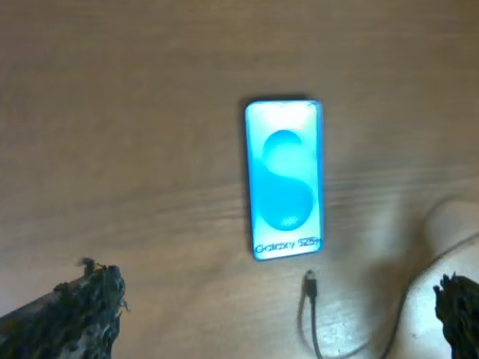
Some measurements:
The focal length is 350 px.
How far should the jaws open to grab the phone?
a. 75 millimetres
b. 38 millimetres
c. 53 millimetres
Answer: a
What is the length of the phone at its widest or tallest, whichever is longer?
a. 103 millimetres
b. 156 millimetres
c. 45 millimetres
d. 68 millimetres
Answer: b
